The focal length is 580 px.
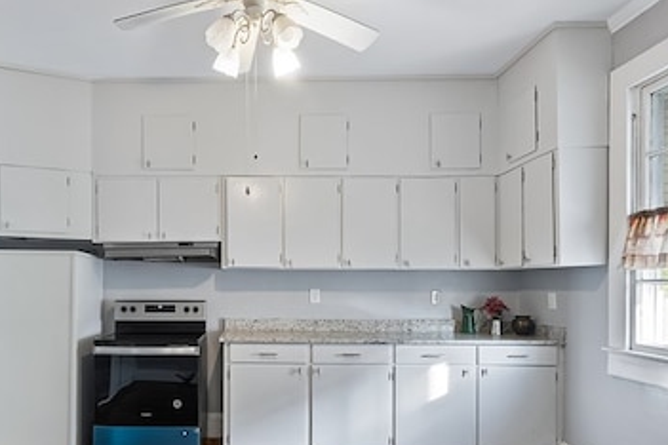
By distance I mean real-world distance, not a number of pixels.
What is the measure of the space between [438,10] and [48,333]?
2.98m

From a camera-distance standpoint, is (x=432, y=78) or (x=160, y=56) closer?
(x=160, y=56)

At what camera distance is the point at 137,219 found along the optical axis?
157 inches

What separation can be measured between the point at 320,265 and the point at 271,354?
0.74 meters

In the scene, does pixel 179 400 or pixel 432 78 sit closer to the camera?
pixel 179 400

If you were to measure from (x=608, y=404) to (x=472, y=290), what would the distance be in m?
1.31

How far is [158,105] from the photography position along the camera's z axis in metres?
4.11

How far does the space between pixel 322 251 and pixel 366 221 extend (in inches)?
14.8

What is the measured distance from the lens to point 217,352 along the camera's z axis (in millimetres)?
4288

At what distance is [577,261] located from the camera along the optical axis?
3.46 meters

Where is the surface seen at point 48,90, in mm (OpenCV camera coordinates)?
(-1980, -917, 3858)

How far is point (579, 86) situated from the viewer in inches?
141

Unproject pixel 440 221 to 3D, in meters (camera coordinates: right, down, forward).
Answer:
(0.72, 0.01, 4.26)

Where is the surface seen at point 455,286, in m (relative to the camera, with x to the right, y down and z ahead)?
(0.89, 0.49, 4.53)

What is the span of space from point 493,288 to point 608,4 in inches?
79.8

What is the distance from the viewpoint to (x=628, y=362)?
322 cm

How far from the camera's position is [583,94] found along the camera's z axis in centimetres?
358

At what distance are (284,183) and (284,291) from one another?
2.78 ft

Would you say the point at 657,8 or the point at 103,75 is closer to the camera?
the point at 657,8

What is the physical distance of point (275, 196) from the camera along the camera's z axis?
4136 millimetres

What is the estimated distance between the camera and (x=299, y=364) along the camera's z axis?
12.4 ft
